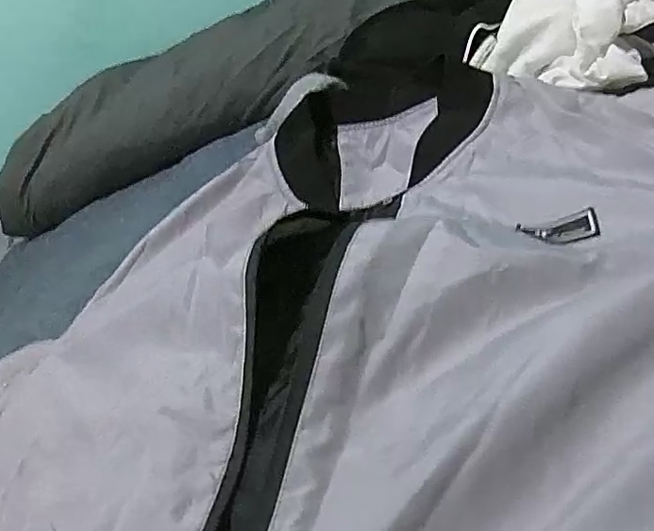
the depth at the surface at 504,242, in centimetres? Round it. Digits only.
26
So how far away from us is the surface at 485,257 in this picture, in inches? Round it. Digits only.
10
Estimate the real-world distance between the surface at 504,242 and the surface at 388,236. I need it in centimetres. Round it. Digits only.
6
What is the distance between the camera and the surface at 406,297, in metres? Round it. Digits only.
0.26
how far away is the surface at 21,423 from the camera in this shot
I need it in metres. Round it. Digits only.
0.35
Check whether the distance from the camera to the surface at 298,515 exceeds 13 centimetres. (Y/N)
Y.
